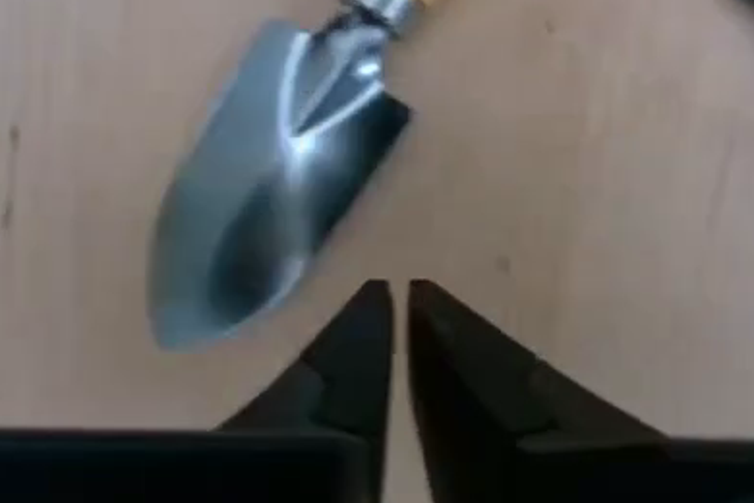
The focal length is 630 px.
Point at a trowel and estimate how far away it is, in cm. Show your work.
Location: (306, 122)
Opposite edges: (255, 39), (405, 127)
Apparent size = √((405 - 255)² + (127 - 39)²) = 174 px
Physical size ≈ 3.3 cm
Depth = focal length · physical size / apparent size = 630 · 3.3 / 174 = 11.9 cm
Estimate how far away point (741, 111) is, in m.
0.121
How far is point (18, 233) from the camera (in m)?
0.127
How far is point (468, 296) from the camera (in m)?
0.123
